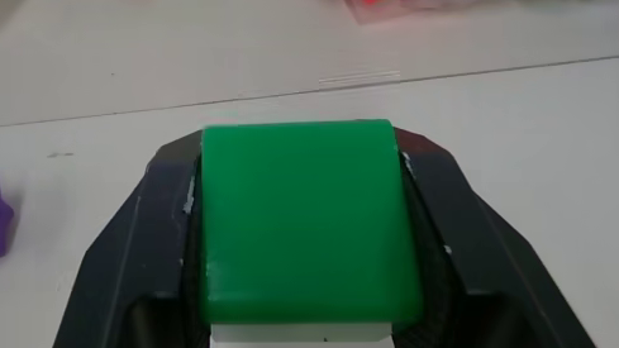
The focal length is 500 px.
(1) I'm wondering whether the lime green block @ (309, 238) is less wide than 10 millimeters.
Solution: no
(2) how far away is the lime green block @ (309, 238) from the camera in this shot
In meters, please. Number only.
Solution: 0.067
